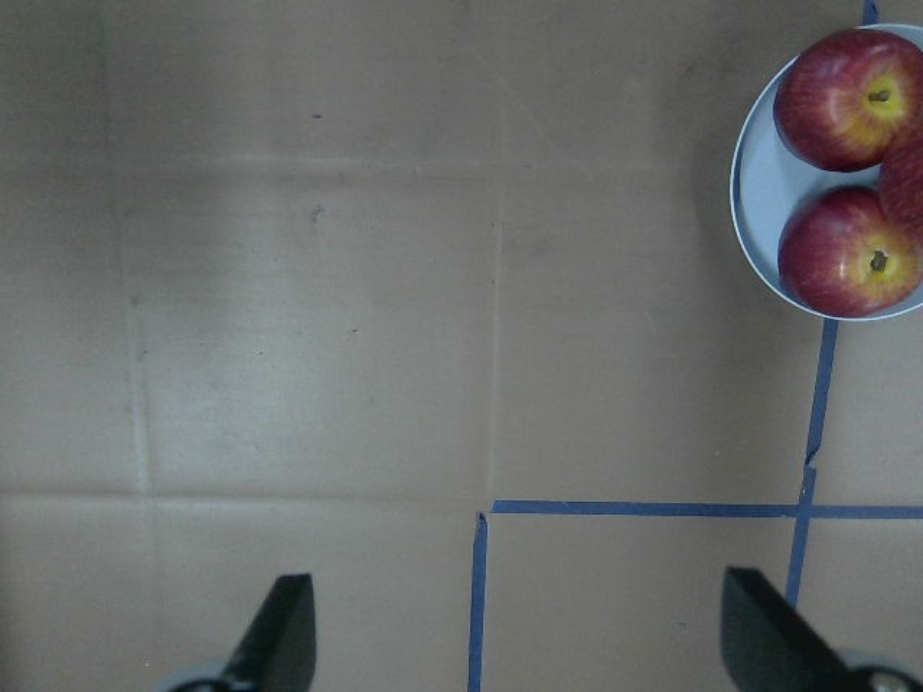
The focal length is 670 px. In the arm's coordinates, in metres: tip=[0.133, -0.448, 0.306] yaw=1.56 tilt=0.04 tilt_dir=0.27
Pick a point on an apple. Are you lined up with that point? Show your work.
Apple: pixel (851, 92)
Spot straight below the gripper: (479, 366)
Error right in the image ≈ 0.203 m
Error up in the image ≈ 0.161 m
Image right, in the arm's axes = (cos(yaw), sin(yaw)) = (cos(1.56), sin(1.56)) = (0.011, 1.000)
Image up, in the arm's axes = (-sin(yaw), cos(yaw)) = (-1.000, 0.011)
Move = error right × image right + error up × image up = 0.203 × (0.011, 1.000) + 0.161 × (-1.000, 0.011) = (-0.159, 0.205) m
Target = tip + move = (0.133, -0.448) + (-0.159, 0.205) = (-0.026, -0.243) m
Length of the move = √((-0.159)² + 0.205²) = 0.259 m
Lined up (within 0.02 m)? 0.259 ≥ 0.02, so no
